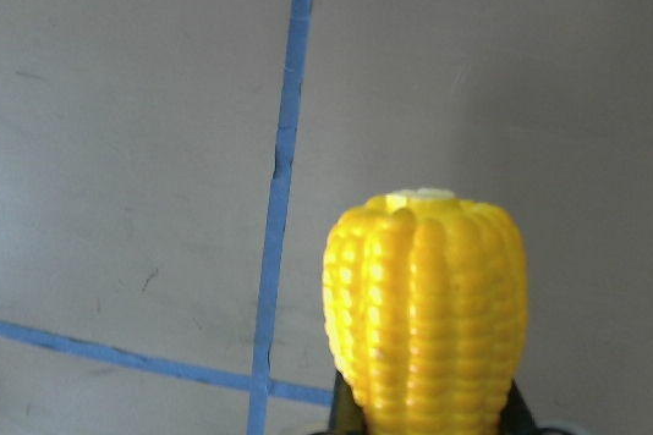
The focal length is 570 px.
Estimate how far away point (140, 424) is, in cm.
33.7
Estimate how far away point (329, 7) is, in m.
0.271
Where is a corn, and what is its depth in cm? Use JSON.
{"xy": [426, 299], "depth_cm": 12.0}
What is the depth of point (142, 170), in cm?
30.4
